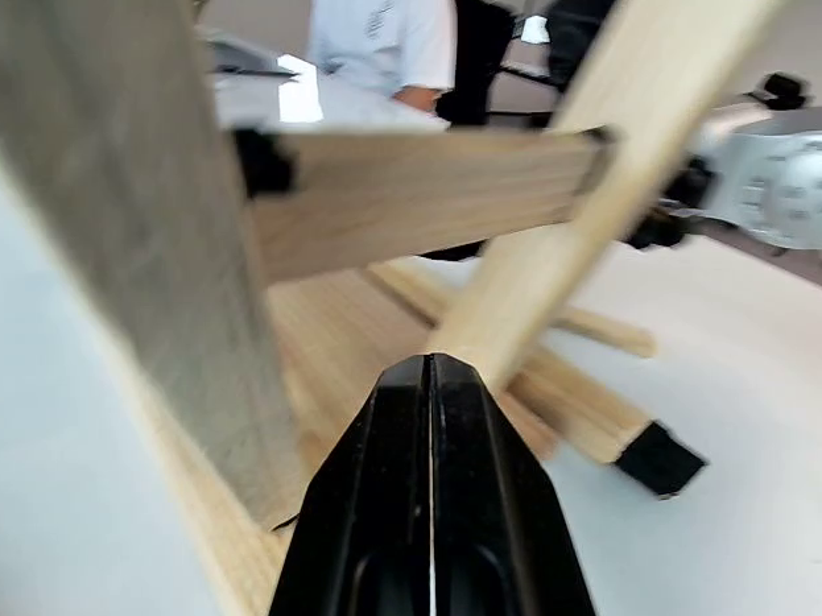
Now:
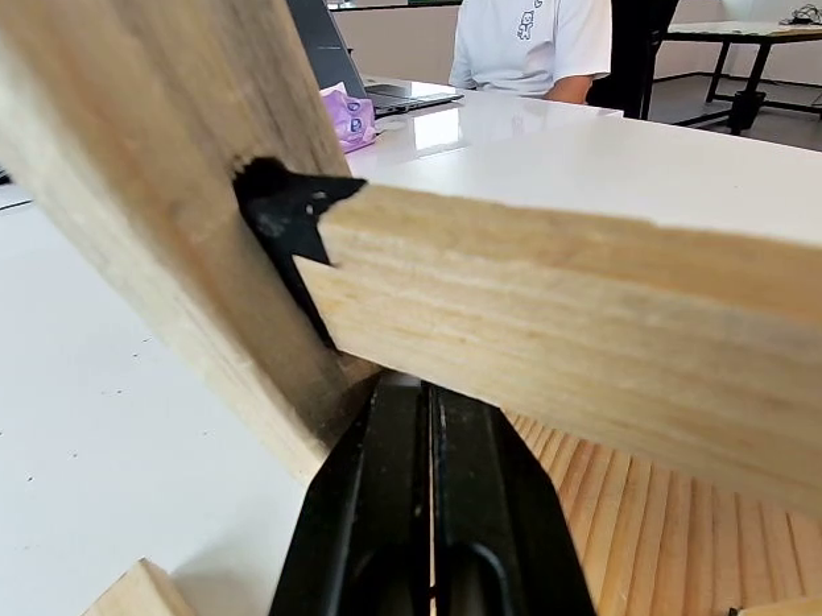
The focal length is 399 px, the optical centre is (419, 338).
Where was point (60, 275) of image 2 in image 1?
out of view
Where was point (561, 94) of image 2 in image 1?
[409, 98]
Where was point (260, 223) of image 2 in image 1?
moved
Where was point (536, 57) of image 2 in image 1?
[384, 57]
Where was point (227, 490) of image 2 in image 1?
out of view
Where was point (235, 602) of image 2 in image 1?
out of view
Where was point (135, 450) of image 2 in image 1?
out of view
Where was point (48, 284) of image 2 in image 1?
out of view
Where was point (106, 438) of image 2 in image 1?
out of view
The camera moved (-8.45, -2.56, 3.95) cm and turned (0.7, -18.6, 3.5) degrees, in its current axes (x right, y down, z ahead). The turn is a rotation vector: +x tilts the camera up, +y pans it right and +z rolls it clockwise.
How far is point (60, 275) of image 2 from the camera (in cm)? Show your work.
Match in image 1: out of view, so can't triangulate
Depth by eye ~ 33.3 cm
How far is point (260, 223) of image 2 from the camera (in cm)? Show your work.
Match in image 1: it moved, so can't triangulate
Depth by eye ~ 6.0 cm
